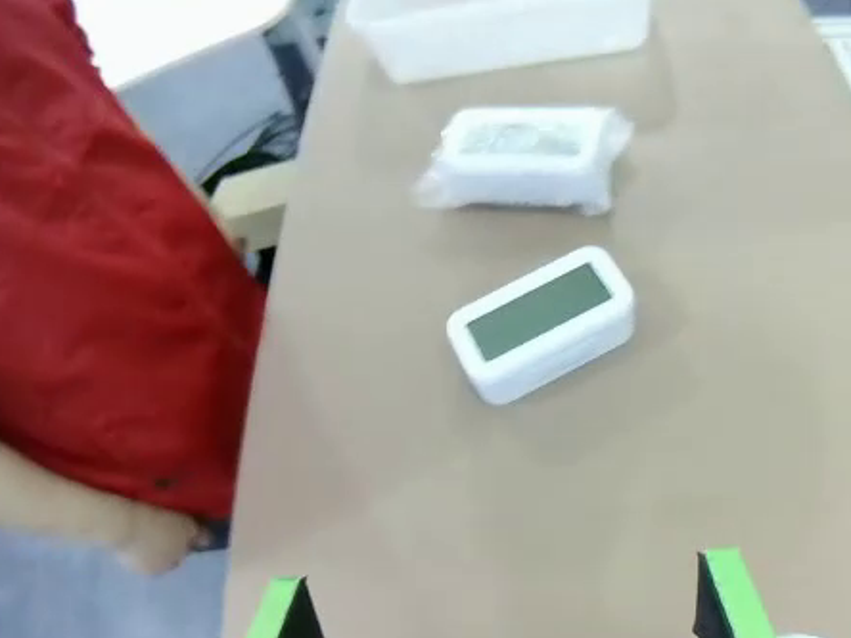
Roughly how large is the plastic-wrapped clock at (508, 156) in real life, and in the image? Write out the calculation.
Real size ~ 16.2 cm
Edges: (431, 154), (613, 161)
Size in the image = sqrt((613 - 431)**2 + (161 - 154)**2) = 182 px
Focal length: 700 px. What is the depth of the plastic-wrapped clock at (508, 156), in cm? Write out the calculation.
Depth = focal length * real size / size in the image = 700 * 16.2 / 182 = 62.3 cm
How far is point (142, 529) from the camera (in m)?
0.666
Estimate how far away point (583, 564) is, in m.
0.474
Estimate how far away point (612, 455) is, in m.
0.505
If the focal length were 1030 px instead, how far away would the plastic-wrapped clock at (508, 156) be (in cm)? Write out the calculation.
Depth = focal length * real size / size in the image = 1030 * 16.2 / 182 = 91.7 cm
